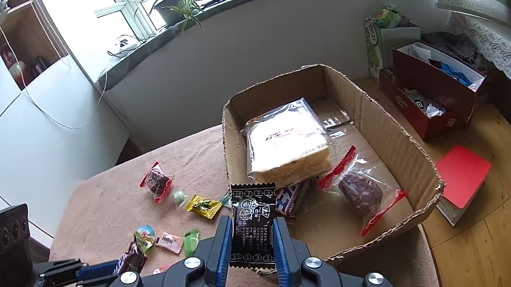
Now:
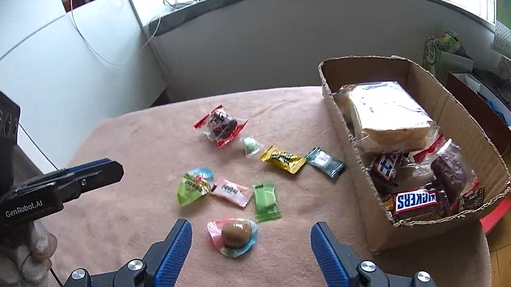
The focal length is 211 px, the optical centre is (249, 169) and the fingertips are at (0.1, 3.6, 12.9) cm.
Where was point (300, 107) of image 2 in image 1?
[221, 147]
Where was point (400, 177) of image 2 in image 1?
[309, 203]
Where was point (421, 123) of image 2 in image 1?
[316, 147]
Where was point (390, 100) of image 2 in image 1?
[286, 128]
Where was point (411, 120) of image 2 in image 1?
[303, 147]
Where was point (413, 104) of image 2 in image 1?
[312, 125]
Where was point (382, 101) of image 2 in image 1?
[275, 133]
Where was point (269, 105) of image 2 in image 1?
[197, 151]
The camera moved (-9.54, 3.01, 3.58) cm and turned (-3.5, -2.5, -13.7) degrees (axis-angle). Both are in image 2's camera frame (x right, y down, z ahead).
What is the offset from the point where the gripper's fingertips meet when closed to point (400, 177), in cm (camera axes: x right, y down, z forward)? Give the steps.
Match in image 1: (309, 203)
Lens distortion: too large to triangulate
Depth by eye ≈ 18.1 cm
Right of the camera ≈ 16.1 cm
Down from the camera ≈ 0.8 cm
From the fingertips = (right, down, depth) - fingertips = (16.1, 0.8, 18.1) - (0.1, 3.6, 12.9) = (16.0, -2.8, 5.2) cm
If I closed now, would that point be between the fingertips? no
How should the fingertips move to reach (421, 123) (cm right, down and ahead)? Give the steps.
Match in image 1: (316, 147)
Lens distortion: too large to triangulate
Depth by eye ≈ 15.3 cm
Right of the camera ≈ 17.2 cm
Down from the camera ≈ -4.6 cm
From the fingertips = (right, down, depth) - fingertips = (17.2, -4.6, 15.3) - (0.1, 3.6, 12.9) = (17.1, -8.2, 2.4) cm
If I closed now, would that point be between the fingertips? no
